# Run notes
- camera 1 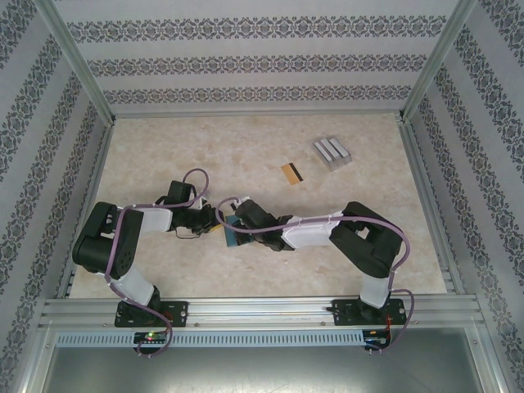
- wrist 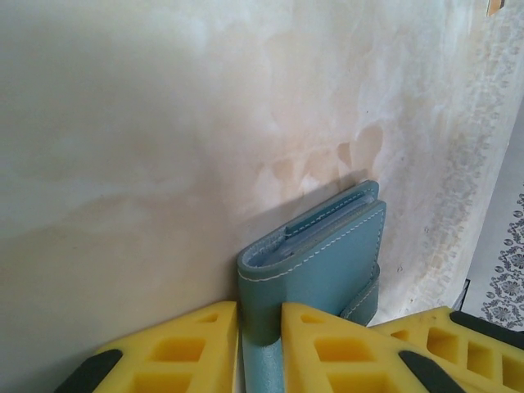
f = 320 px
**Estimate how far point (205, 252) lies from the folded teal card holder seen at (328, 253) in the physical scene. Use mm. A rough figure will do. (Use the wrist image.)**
~41 mm.

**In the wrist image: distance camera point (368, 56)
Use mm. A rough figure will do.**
~117 mm.

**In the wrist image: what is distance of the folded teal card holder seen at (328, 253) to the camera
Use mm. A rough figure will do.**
~102 mm.

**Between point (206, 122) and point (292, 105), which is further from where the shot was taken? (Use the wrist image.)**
Point (292, 105).

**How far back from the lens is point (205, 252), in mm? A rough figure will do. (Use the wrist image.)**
~81 mm.

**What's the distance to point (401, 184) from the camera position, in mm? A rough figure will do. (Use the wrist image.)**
~180 mm.

